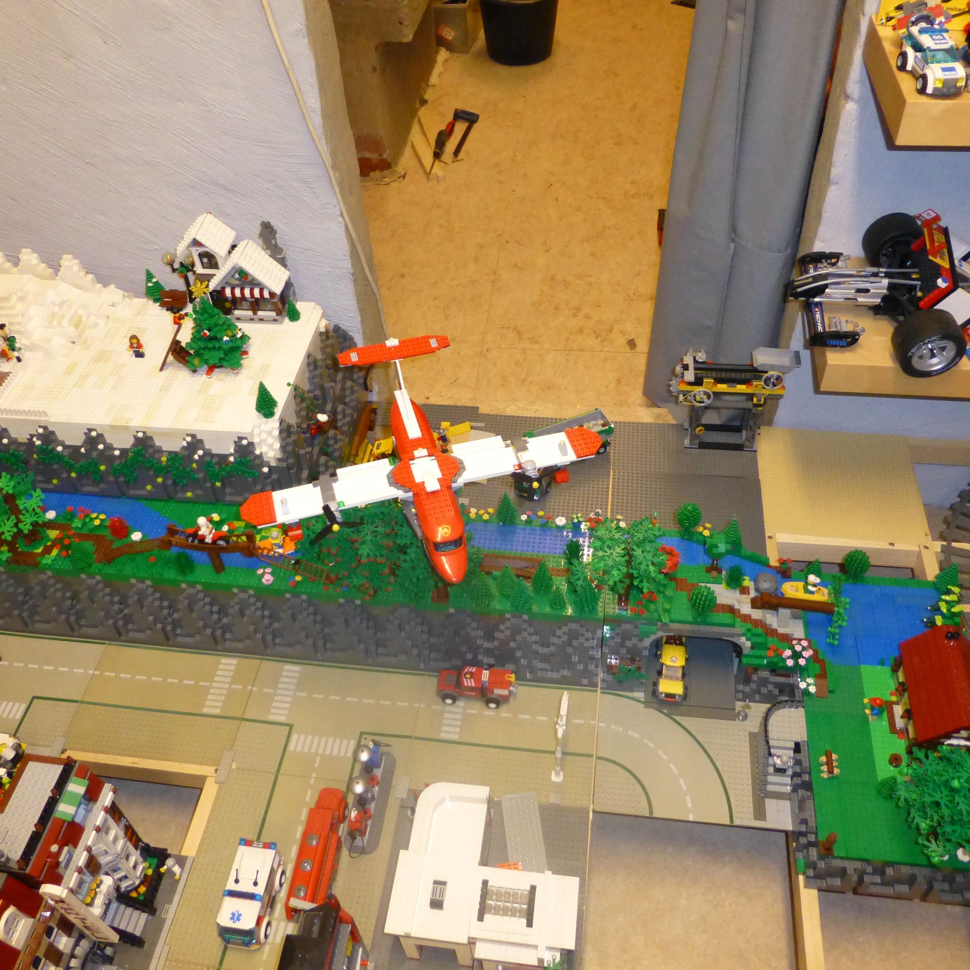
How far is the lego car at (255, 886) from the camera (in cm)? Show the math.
Edges: (266, 842), (237, 945)
Actual span: about 13.3 cm
Span in the image = sqrt((266 - 237)^2 + (945 - 842)^2) = 107 px
Focal length: about 900 px
Distance = focal length * actual span / span in the image = 900 * 13.3 / 107 = 111.9 cm
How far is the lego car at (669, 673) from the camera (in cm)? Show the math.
Edges: (673, 635), (669, 702)
Actual span: about 9.8 cm
Span in the image = sqrt((673 - 669)^2 + (702 - 635)^2) = 67 px
Distance = focal length * actual span / span in the image = 900 * 9.8 / 67 = 131.6 cm
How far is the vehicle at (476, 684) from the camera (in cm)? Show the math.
Edges: (437, 683), (516, 691)
Actual span: about 11.6 cm
Span in the image = sqrt((516 - 437)^2 + (691 - 683)^2) = 79 px
Distance = focal length * actual span / span in the image = 900 * 11.6 / 79 = 132.2 cm
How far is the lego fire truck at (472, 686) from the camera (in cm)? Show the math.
Edges: (437, 684), (516, 691)
Actual span: about 11.6 cm
Span in the image = sqrt((516 - 437)^2 + (691 - 684)^2) = 79 px
Distance = focal length * actual span / span in the image = 900 * 11.6 / 79 = 132.2 cm
